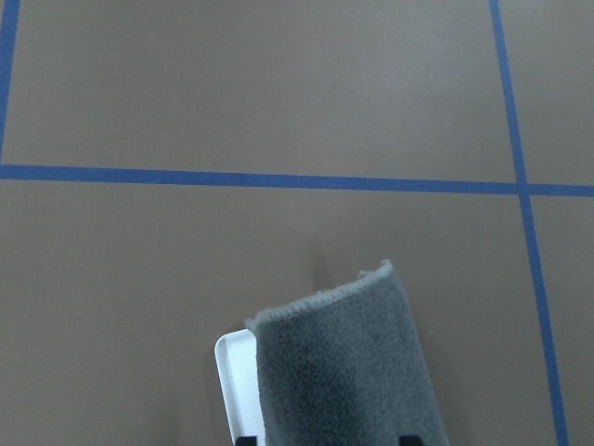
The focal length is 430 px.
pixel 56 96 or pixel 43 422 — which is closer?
pixel 43 422

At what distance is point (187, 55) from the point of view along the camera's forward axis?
32.7cm

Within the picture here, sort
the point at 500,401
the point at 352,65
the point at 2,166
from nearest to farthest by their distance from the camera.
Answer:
the point at 2,166 < the point at 500,401 < the point at 352,65

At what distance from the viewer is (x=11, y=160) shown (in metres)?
0.283

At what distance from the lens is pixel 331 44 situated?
0.357m

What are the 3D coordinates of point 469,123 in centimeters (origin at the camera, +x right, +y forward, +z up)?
(14.7, 37.1, 8.8)

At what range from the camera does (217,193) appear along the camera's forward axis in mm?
308

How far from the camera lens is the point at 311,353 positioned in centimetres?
20.4

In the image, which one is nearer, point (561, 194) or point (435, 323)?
point (435, 323)

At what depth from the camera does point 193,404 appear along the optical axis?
0.900 ft

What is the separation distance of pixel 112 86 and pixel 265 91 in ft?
0.363

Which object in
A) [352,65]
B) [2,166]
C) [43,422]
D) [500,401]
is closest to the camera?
[43,422]

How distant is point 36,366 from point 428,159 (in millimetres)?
313

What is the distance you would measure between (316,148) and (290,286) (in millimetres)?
109

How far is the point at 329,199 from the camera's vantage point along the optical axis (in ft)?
1.071

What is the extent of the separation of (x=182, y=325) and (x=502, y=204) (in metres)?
0.271

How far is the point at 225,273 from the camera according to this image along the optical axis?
29.7 centimetres

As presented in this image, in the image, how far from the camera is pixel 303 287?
307mm

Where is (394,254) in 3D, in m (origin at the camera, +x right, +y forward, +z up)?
(0.074, 0.328, -0.022)

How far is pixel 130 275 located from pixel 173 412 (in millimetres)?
91

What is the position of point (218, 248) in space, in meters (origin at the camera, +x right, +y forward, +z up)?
(-0.055, 0.300, -0.016)

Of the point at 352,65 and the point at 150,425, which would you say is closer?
the point at 150,425

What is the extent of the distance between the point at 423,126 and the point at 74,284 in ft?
0.942
